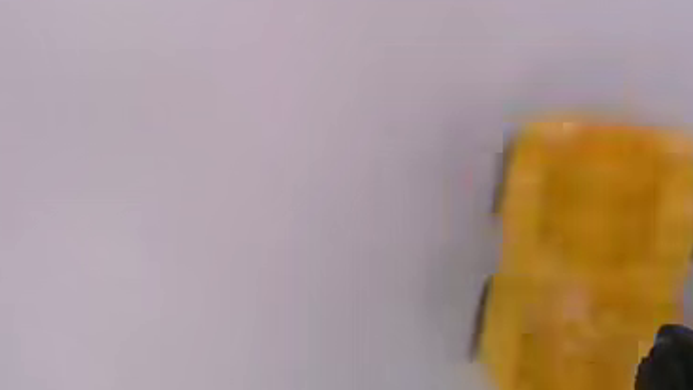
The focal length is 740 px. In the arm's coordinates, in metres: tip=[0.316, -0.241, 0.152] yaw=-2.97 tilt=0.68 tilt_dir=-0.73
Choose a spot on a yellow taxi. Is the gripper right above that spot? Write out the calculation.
Yellow taxi: pixel (594, 262)
Going straight down, the gripper lands at: (501, 234)
Gap right in the image ≈ 0.027 m
Gap up in the image ≈ -0.008 m
Image right, in the arm's axes = (cos(yaw), sin(yaw)) = (cos(-2.97), sin(-2.97)) = (-0.985, -0.171)
Image up, in the arm's axes = (-sin(yaw), cos(yaw)) = (0.171, -0.985)
Move = gap right × image right + gap up × image up = 0.027 × (-0.985, -0.171) + (-0.008) × (0.171, -0.985) = (-0.028, 0.003) m
Target = tip + move = (0.316, -0.241) + (-0.028, 0.003) = (0.288, -0.238) m
Length of the move = √((-0.028)² + 0.003²) = 0.028 m
Lined up (within 0.02 m)? 0.028 ≥ 0.02, so no
